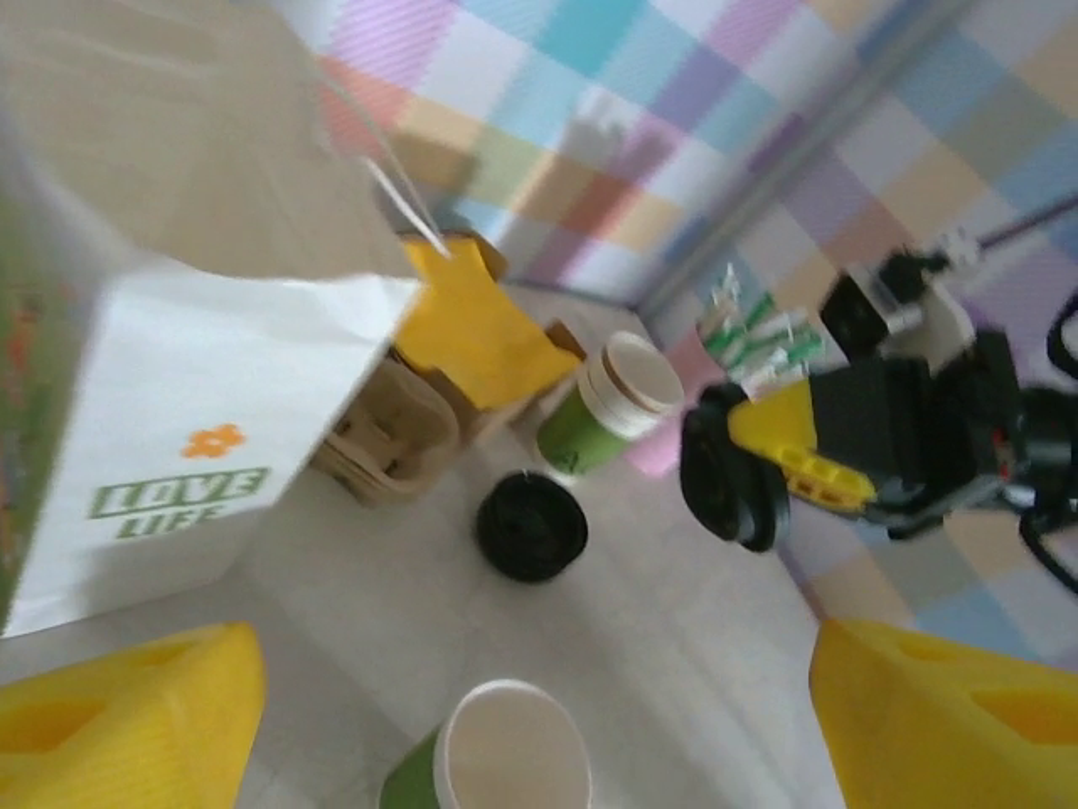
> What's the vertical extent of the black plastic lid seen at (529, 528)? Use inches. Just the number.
1.9
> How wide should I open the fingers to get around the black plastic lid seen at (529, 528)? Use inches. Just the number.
3.3
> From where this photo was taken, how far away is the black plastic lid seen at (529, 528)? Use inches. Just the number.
21.8
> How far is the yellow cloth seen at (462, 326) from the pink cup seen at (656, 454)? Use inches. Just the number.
10.3
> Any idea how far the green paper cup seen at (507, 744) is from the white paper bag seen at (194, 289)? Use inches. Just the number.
12.1
